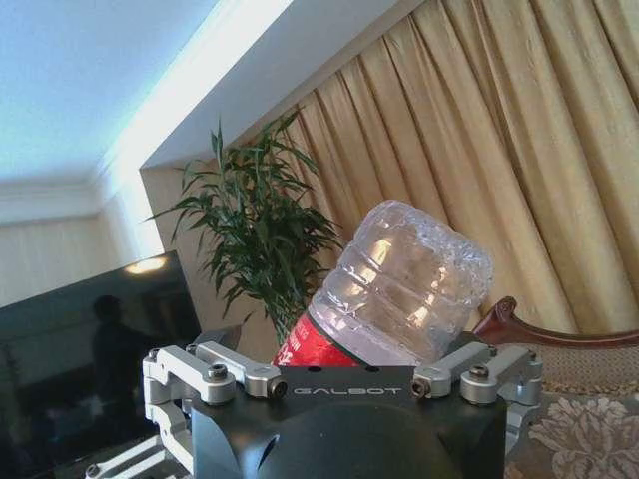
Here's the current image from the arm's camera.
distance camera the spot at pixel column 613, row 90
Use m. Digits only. 1.56
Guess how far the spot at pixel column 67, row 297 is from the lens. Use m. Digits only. 2.06
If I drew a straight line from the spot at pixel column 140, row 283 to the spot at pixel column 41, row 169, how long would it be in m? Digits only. 1.21
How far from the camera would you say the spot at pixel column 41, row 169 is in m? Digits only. 2.64
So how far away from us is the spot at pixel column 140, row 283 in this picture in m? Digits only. 2.23
